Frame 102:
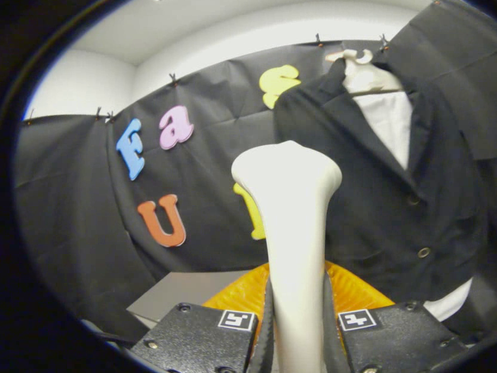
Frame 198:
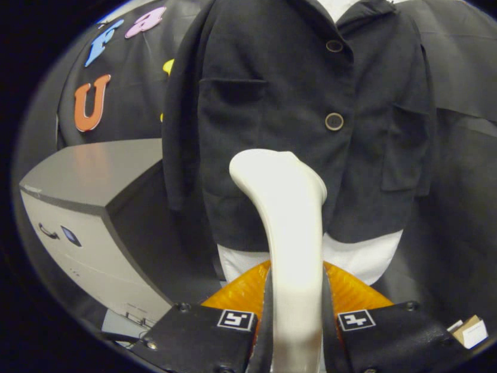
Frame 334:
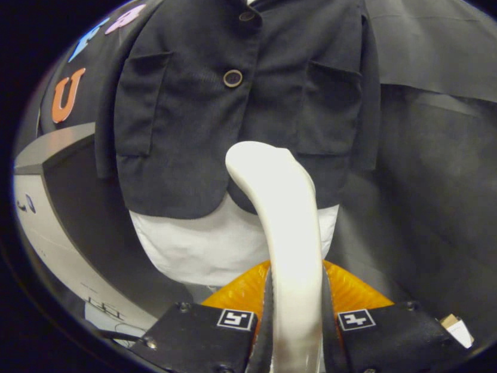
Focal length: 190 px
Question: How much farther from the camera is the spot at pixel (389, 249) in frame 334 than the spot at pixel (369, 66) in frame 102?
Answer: 9 inches

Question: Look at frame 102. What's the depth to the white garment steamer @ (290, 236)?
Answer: 4 inches

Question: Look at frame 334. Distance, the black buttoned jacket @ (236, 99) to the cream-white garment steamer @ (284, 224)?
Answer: 7 inches

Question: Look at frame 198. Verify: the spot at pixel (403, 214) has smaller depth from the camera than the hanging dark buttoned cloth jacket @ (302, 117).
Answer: no

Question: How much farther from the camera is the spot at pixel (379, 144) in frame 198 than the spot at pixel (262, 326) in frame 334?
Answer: 5 inches

